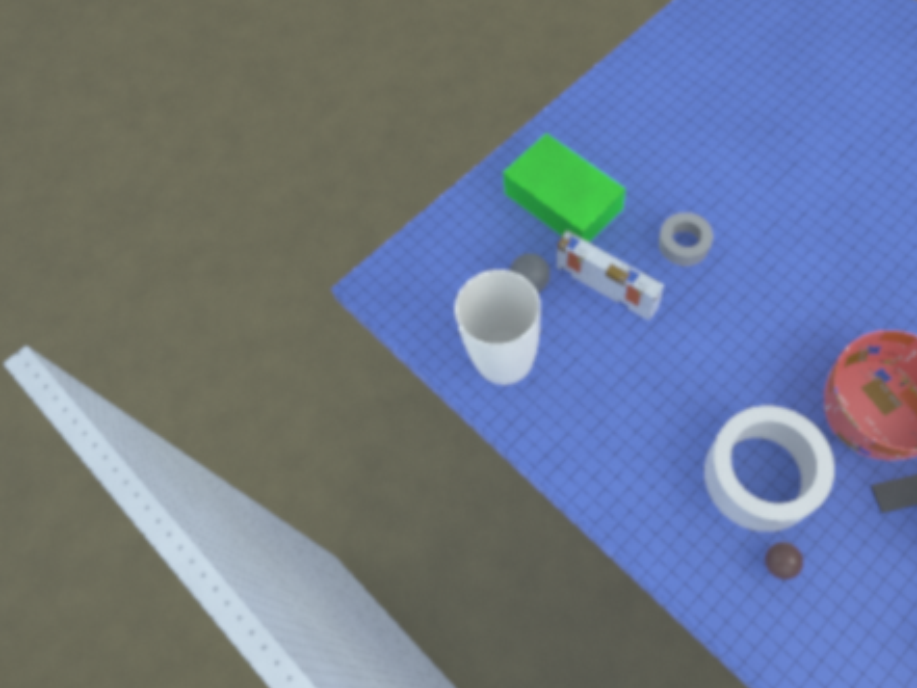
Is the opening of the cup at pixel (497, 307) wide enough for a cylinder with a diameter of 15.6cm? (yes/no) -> no
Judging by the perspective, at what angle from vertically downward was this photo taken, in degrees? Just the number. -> 25
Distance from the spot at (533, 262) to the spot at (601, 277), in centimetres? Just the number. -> 7.1
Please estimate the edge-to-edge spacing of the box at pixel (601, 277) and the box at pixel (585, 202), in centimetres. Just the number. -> 1.4
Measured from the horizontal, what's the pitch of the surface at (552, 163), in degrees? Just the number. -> 0
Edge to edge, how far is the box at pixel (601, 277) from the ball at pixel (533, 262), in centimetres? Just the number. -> 1.3
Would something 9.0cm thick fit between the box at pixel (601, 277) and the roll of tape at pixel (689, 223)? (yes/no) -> no
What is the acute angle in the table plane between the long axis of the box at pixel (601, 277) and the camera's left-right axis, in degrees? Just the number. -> 36
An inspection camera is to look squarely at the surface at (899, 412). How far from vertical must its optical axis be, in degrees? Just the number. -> 0
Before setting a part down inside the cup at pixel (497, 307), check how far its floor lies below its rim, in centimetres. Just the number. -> 10.7
